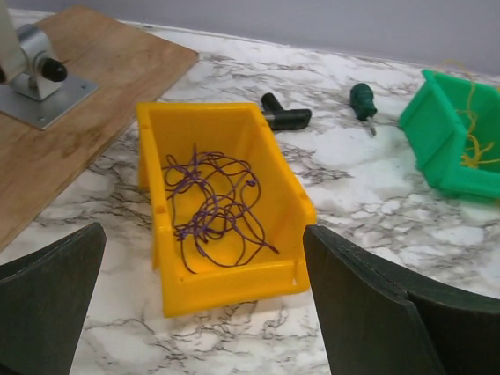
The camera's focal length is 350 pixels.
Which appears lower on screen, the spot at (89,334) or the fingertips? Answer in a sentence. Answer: In the photo, the spot at (89,334) appears lower than the fingertips.
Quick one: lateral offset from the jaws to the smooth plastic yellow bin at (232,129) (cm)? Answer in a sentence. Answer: In the left-right direction, the smooth plastic yellow bin at (232,129) is displaced from the claw by 1.9 centimetres to the right.
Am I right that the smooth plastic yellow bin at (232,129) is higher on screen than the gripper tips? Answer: Yes.
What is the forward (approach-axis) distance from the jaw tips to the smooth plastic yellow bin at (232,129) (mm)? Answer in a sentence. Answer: Ignoring sideways offset, the smooth plastic yellow bin at (232,129) is ahead of the fingertips along the tool axis by 192 millimetres.
